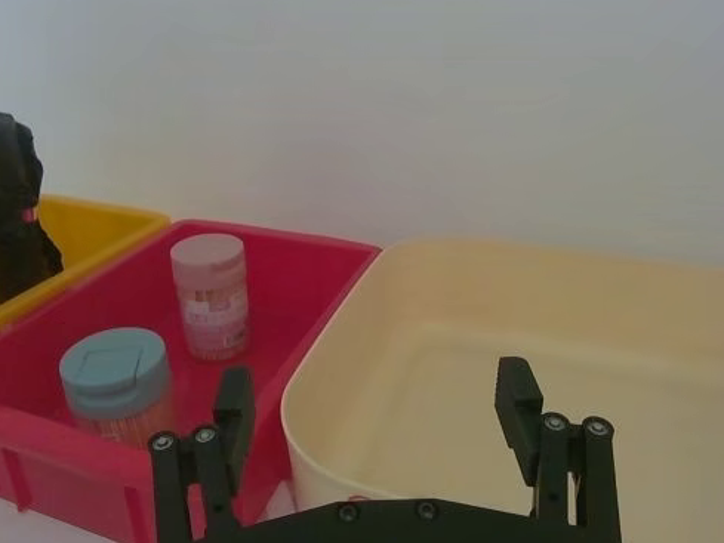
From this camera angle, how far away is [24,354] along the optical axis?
1.107ft

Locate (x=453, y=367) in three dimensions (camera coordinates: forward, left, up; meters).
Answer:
(0.422, -0.066, -0.069)

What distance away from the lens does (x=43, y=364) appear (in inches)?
13.84

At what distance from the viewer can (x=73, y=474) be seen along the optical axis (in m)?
0.267

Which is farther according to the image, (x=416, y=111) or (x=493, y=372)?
(x=416, y=111)

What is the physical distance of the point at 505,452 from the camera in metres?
0.349

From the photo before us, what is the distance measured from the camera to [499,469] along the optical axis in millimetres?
338

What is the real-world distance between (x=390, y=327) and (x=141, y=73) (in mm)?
340

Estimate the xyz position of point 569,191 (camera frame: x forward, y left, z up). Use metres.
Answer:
(0.472, -0.168, 0.065)

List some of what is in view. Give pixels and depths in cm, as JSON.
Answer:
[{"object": "cream tub", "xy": [378, 409], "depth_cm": 38.0}]

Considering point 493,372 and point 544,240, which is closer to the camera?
point 493,372

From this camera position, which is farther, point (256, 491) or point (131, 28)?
point (131, 28)

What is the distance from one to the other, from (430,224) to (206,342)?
224 mm

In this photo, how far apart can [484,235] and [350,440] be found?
23.4cm

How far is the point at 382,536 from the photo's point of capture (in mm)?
108

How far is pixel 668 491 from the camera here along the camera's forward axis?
323 millimetres

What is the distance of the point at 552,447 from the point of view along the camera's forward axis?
0.143m

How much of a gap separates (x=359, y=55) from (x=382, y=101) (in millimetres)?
42
